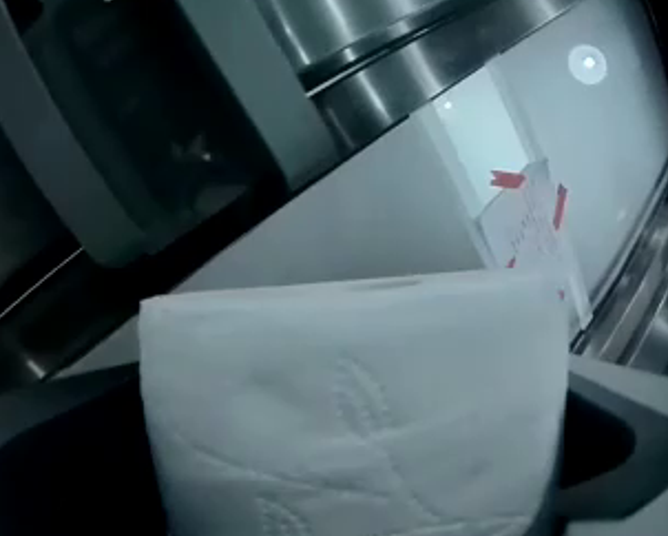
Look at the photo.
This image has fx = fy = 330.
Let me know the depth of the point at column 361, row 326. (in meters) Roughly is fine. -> Roughly 0.07 m from the viewpoint.
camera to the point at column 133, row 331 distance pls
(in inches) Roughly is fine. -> It's roughly 16 in from the lens.
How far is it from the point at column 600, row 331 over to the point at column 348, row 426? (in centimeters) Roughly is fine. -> approx 92 cm
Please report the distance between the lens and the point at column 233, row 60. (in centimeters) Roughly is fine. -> I'd estimate 8 cm.
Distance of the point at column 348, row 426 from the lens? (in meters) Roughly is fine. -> 0.07 m or so.
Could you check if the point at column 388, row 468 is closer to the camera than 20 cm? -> yes
